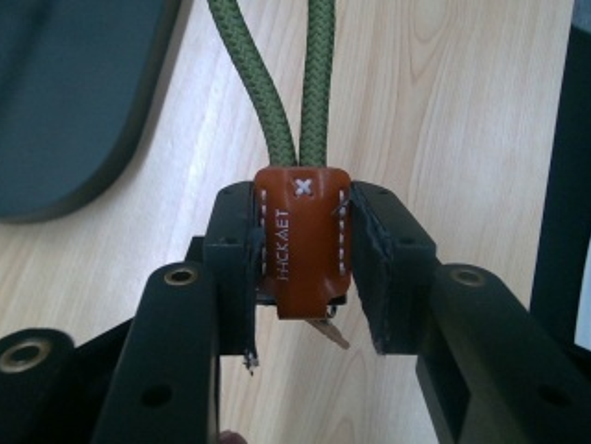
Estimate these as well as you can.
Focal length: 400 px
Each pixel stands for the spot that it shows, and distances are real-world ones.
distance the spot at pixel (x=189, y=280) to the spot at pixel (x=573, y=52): 16.8 in
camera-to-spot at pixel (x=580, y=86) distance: 14.3 in
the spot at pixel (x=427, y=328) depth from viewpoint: 3.1 in
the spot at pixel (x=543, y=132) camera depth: 10.9 in
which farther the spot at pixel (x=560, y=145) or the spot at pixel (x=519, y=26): the spot at pixel (x=560, y=145)
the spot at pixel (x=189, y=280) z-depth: 2.9 in
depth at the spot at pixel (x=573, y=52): 14.4 in
